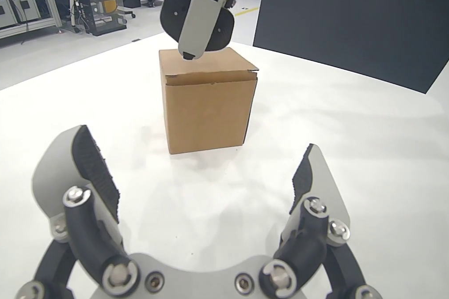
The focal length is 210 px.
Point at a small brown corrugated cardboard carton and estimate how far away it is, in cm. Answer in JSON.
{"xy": [207, 93], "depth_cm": 18.6}
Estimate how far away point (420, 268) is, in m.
0.140
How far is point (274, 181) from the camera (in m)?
0.202
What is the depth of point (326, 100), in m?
0.319
